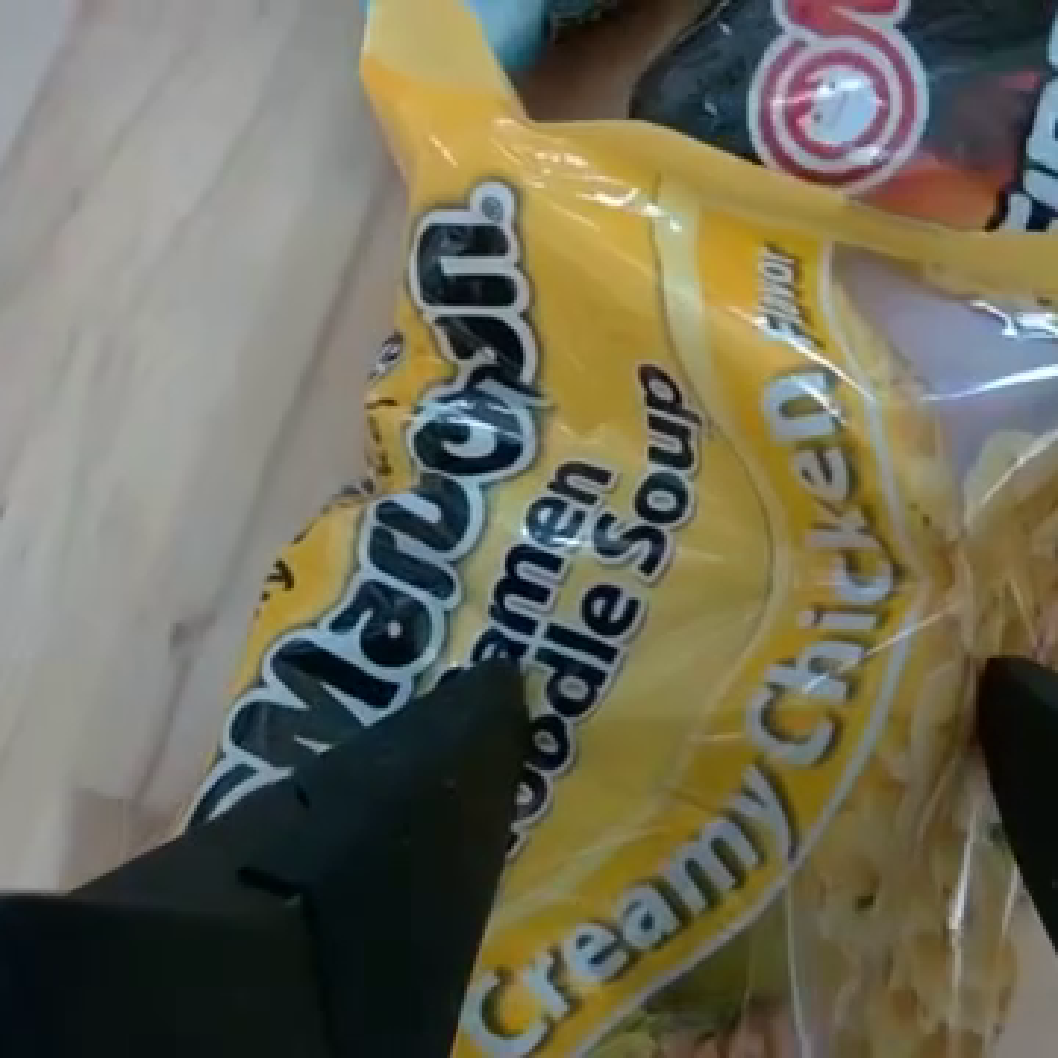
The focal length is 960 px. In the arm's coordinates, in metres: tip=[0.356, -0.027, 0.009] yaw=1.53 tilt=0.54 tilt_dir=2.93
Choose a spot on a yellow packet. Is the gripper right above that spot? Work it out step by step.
Yellow packet: pixel (586, 589)
Spot straight below the gripper: (742, 702)
Offset right in the image: about -0.018 m
Offset up in the image: about 0.010 m
Image right, in the arm's axes = (cos(yaw), sin(yaw)) = (cos(1.53), sin(1.53)) = (0.041, 0.999)
Image up, in the arm's axes = (-sin(yaw), cos(yaw)) = (-0.999, 0.041)
Move = offset right * image right + offset up * image up = -0.018 * (0.041, 0.999) + 0.010 * (-0.999, 0.041) = (-0.011, -0.018) m
New position = tip + move = (0.356, -0.027) + (-0.011, -0.018) = (0.345, -0.045) m
Length of the move = sqrt((-0.011)^2 + (-0.018)^2) = 0.021 m
Lined up (within 0.02 m)? 0.021 >= 0.02, so no
